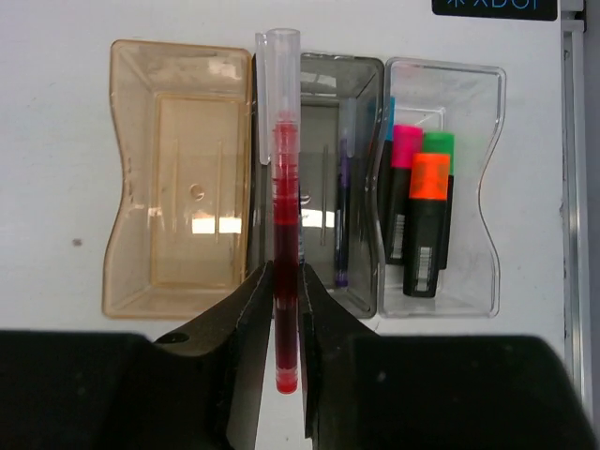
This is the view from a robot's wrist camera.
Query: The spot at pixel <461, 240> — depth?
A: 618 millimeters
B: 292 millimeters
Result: B
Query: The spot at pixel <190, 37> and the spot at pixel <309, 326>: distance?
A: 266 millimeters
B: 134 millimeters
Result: A
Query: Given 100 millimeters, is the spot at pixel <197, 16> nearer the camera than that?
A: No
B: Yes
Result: A
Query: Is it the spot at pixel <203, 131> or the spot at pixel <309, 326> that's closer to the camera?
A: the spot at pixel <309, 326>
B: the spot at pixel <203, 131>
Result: A
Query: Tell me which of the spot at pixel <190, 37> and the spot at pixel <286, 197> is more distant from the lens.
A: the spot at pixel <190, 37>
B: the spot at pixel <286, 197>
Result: A
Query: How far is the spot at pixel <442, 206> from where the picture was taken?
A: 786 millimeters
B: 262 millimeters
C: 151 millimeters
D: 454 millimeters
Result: B
